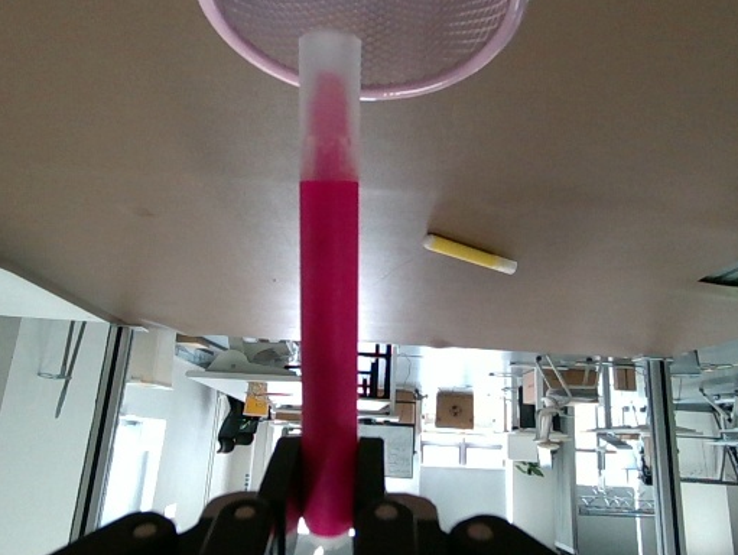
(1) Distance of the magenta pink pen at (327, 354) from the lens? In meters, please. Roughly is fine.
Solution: About 0.13 m
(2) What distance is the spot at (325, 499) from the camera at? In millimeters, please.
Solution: About 137 mm
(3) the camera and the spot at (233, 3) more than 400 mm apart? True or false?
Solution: False
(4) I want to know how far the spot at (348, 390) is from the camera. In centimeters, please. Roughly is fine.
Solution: About 14 cm
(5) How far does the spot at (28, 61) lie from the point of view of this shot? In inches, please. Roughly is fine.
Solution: About 13 in
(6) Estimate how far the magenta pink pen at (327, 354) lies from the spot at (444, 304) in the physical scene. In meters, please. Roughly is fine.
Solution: About 0.75 m
